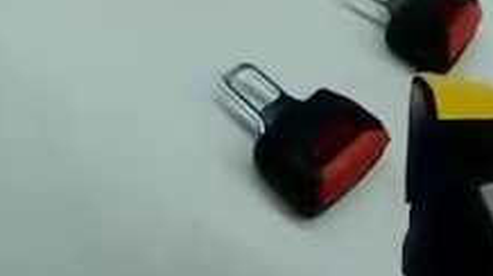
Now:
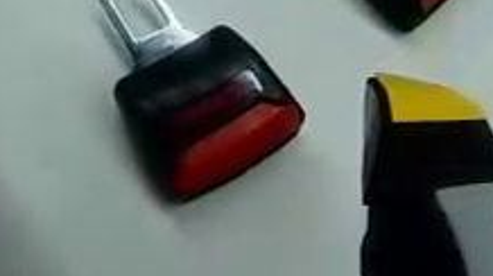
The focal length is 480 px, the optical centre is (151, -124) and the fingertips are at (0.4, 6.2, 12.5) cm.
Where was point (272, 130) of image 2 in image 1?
[370, 151]
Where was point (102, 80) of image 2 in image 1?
[233, 142]
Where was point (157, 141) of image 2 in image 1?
[293, 175]
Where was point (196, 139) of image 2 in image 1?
[326, 163]
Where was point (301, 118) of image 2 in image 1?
[386, 141]
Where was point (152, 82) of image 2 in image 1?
[288, 130]
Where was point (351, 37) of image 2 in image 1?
[399, 88]
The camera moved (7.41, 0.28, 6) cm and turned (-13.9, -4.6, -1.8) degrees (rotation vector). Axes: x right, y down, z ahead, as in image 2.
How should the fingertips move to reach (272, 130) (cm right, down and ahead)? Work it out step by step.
In image 1: (370, 151)
Lens distortion: too large to triangulate
Depth ≈ 13.0 cm
Right of the camera ≈ 3.7 cm
Down from the camera ≈ 7.8 cm
Offset = (right, down, depth) - fingertips = (3.7, 7.8, 13.0) - (0.4, 6.2, 12.5) = (3.3, 1.6, 0.5) cm
If I closed now, would that point be between the fingertips? maybe
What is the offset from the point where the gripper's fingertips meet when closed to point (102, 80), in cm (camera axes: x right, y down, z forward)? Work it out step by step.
In image 1: (233, 142)
Lens distortion: too large to triangulate
Depth ≈ 17.5 cm
Right of the camera ≈ -1.9 cm
Down from the camera ≈ 8.0 cm
Offset = (right, down, depth) - fingertips = (-1.9, 8.0, 17.5) - (0.4, 6.2, 12.5) = (-2.3, 1.8, 5.0) cm
If I closed now, would that point be between the fingertips? no
